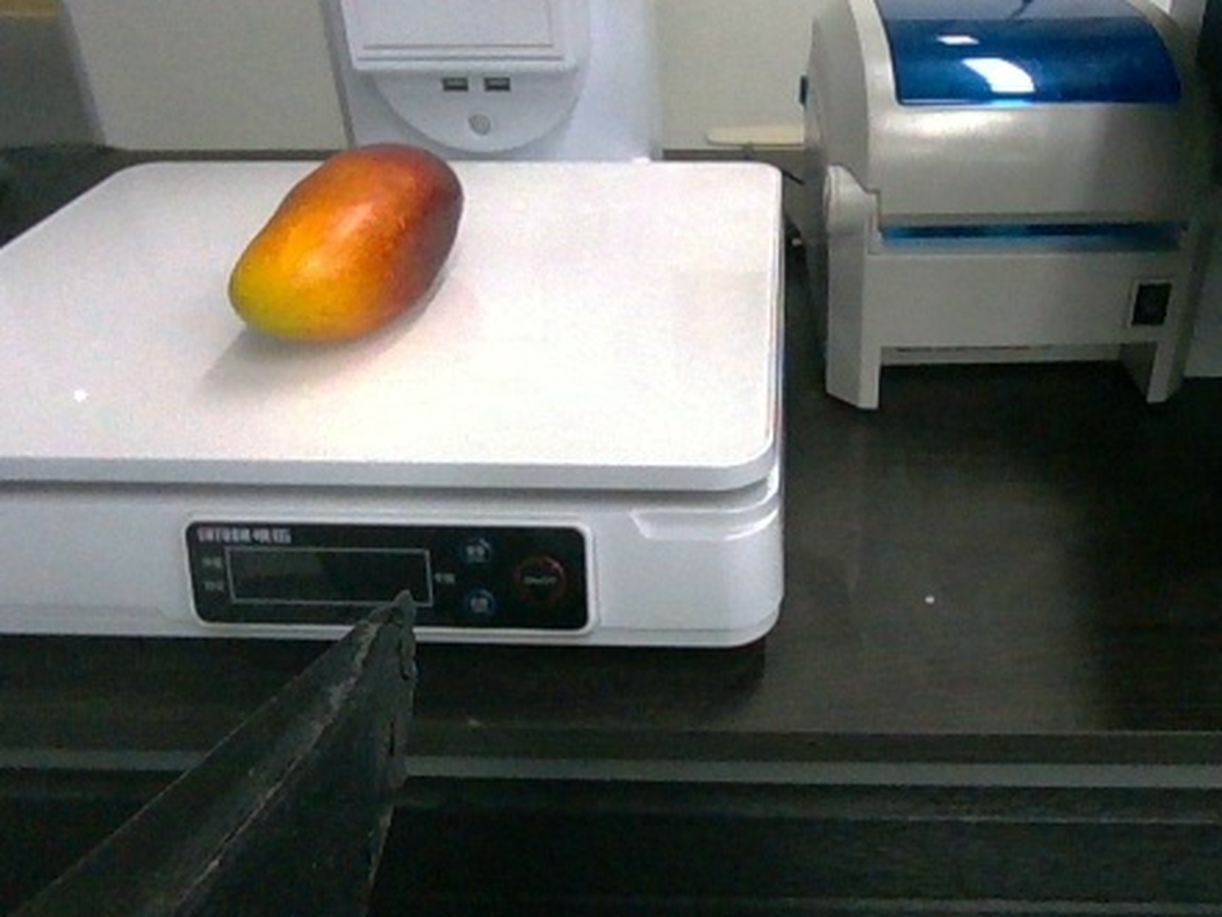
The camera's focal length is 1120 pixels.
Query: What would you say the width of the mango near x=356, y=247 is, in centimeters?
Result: Just about 5.9cm.
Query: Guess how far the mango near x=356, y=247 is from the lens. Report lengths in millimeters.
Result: About 394mm from the camera.
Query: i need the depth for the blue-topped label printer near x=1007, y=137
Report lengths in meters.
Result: Close to 0.480m.
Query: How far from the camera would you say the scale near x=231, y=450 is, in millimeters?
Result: It's about 357mm away.
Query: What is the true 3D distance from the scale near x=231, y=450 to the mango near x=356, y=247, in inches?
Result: approx 3.3in
